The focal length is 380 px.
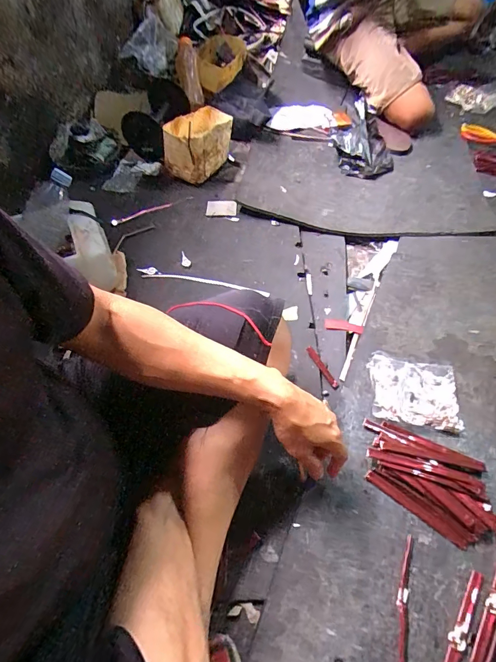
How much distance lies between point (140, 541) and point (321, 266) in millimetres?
593

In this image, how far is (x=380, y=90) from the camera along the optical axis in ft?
3.777

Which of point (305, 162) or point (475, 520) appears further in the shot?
point (305, 162)

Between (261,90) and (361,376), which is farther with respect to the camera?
(261,90)

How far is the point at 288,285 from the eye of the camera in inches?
29.96

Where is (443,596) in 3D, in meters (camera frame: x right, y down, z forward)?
(0.242, 0.329, 0.469)

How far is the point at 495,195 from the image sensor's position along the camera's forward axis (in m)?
0.903

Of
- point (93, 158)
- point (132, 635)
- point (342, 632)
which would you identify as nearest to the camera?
point (132, 635)

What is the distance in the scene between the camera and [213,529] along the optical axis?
47.3cm

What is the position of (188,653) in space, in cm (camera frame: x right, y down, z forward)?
(-5.9, 32.0, 37.6)

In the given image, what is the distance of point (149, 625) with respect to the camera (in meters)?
0.376

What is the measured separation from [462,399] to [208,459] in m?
0.421

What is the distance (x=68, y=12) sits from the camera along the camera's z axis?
96.3 centimetres

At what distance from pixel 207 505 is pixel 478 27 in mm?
1619

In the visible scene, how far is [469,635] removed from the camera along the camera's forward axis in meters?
0.444

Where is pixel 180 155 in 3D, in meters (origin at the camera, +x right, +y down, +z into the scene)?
(-0.157, -0.409, 0.883)

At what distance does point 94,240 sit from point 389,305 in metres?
0.565

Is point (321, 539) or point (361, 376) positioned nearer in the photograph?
point (321, 539)

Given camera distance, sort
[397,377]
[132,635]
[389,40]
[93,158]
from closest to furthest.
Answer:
1. [132,635]
2. [397,377]
3. [93,158]
4. [389,40]

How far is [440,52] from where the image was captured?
1.366 metres

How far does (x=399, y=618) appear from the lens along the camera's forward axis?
1.496ft

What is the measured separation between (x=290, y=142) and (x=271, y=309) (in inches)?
29.89

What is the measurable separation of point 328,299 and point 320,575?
462 mm
